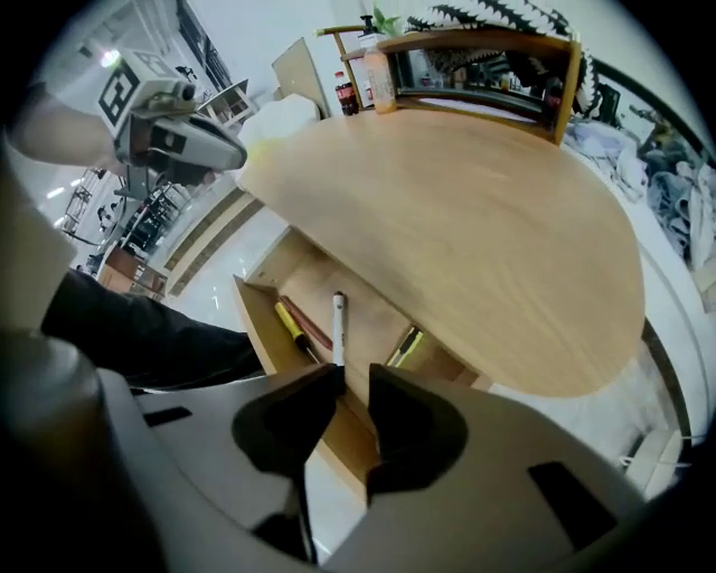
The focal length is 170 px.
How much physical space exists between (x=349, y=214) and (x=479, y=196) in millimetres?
151

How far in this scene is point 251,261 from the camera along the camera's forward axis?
40.43 inches

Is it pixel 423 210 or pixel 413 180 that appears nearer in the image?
pixel 423 210

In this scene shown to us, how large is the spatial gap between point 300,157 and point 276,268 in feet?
0.95

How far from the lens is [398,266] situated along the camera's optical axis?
144 mm

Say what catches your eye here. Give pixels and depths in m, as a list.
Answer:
- yellow-black marker (293, 326): 0.258 m
- white pen (337, 326): 0.248 m

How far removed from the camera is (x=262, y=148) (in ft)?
3.62

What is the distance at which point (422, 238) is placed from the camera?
149 mm

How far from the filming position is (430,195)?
6.73 inches

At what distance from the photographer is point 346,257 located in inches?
6.47

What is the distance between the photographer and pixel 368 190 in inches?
8.01

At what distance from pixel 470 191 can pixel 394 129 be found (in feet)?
0.92

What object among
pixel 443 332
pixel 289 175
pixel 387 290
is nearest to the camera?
pixel 443 332

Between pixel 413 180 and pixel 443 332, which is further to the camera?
pixel 413 180

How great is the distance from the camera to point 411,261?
0.14 m

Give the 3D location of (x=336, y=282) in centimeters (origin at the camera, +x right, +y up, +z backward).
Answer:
(-3.1, 0.4, -28.7)

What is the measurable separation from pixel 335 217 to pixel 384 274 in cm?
10.2

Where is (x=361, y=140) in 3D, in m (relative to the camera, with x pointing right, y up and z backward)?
(0.016, 0.310, -0.300)
